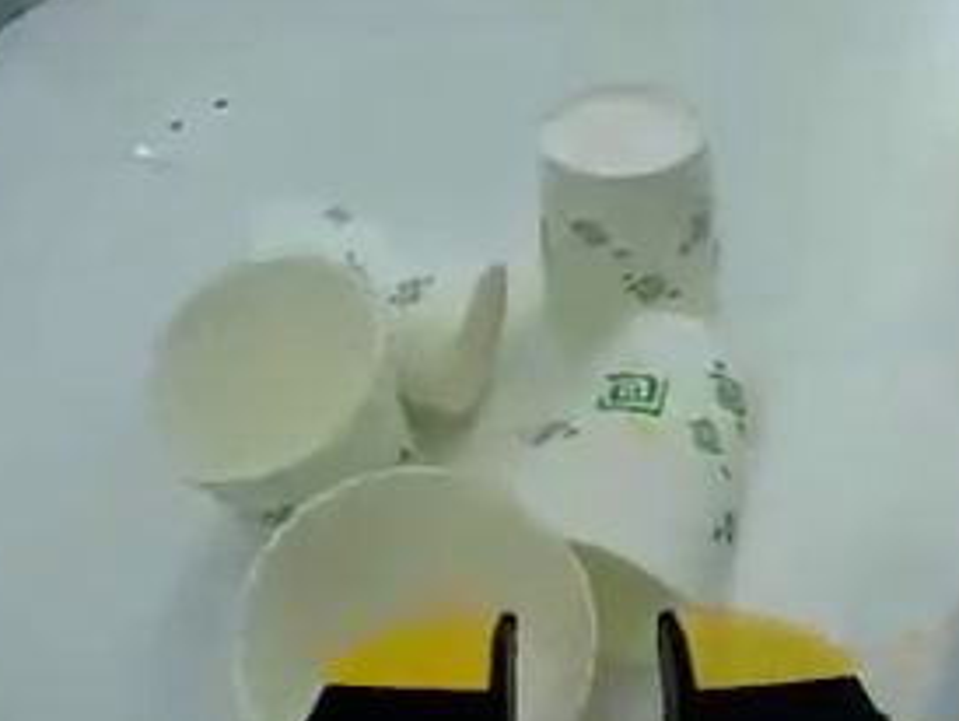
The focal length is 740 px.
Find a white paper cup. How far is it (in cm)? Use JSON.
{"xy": [628, 229], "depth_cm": 22.3}
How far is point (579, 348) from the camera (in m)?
0.264
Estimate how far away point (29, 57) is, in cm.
61.5
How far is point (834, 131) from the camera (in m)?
0.359
